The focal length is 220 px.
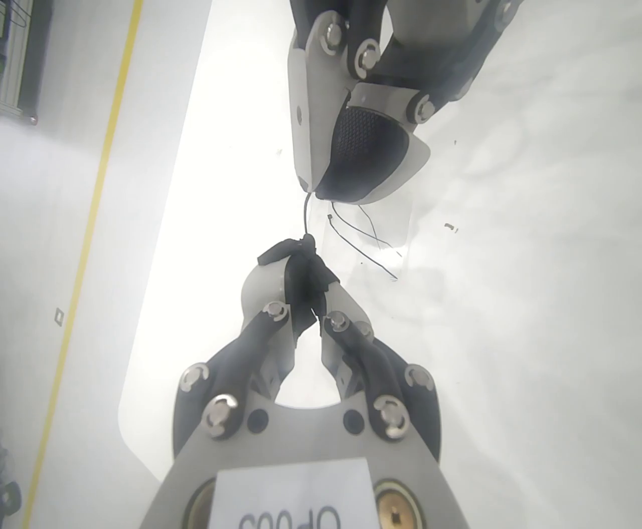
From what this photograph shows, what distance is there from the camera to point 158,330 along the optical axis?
37.2 centimetres

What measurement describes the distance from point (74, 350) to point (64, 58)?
2326 millimetres

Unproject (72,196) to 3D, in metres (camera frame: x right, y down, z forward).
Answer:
(-1.841, -0.520, 1.747)

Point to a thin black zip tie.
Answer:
(305, 215)

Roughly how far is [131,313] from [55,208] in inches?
50.88

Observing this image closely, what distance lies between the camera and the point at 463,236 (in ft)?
0.66

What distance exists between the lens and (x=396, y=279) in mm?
223

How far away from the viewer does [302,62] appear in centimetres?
6.8

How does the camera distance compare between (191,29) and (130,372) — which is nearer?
(130,372)

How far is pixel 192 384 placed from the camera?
2.79 inches

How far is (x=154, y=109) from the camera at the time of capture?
53.84 inches

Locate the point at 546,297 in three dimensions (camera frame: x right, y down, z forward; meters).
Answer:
(0.190, 0.028, 0.179)

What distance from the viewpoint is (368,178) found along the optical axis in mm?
91

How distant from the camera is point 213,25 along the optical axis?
1.064 ft

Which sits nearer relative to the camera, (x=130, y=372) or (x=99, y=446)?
(x=130, y=372)

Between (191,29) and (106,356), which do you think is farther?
(106,356)

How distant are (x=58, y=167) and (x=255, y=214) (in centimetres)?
261.9

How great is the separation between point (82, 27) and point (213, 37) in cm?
256.2
